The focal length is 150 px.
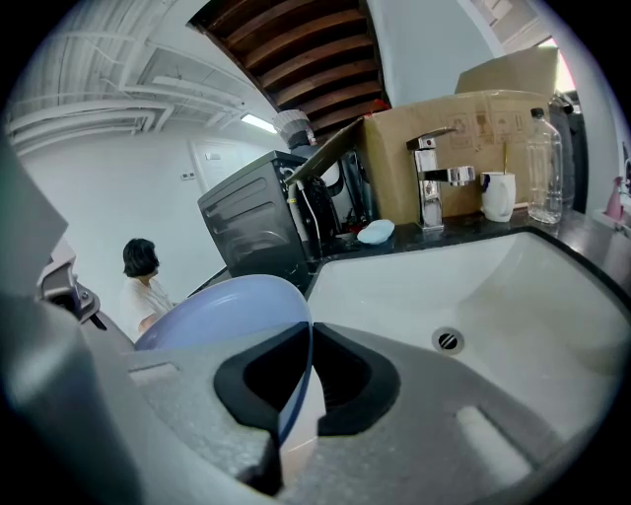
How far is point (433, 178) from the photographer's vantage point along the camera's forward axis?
16.6cm

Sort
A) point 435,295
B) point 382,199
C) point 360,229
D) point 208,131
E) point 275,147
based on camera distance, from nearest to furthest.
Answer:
point 435,295 → point 382,199 → point 360,229 → point 208,131 → point 275,147

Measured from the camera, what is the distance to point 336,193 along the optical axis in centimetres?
121.1

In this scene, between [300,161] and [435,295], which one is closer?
[435,295]

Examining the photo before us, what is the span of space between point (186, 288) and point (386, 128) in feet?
7.290

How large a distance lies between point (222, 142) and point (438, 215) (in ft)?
10.377

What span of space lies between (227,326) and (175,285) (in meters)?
1.943

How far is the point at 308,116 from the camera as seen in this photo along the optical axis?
1441mm

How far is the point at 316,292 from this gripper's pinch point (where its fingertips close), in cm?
11.0

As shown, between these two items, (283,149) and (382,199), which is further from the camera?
(283,149)

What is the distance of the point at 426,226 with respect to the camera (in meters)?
0.248

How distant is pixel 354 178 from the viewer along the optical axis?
174.0 centimetres

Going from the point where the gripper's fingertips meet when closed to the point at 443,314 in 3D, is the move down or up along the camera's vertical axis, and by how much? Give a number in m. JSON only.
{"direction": "down", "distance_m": 0.070}

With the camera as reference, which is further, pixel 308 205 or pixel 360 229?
pixel 360 229

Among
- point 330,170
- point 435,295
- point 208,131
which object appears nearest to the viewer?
point 435,295

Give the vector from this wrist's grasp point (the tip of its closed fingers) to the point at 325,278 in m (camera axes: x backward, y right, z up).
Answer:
(-0.143, 0.031, 0.007)

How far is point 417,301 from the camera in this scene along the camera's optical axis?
24.6 cm

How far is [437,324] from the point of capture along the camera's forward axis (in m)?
0.216

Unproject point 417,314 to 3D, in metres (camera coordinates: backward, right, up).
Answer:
(-0.241, 0.205, -0.121)

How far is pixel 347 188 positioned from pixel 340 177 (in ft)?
0.430

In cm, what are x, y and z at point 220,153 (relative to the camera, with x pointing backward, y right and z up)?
(-203.7, -154.9, 166.6)

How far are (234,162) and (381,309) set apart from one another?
310.9cm

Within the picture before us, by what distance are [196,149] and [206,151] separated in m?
0.176

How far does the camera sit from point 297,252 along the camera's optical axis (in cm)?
34.6

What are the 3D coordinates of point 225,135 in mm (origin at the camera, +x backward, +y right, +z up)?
(-2088, -1569, 2107)

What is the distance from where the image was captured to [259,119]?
2038 millimetres

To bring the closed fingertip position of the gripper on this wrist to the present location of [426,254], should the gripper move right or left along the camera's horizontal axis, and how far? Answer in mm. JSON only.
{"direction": "right", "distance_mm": 205}
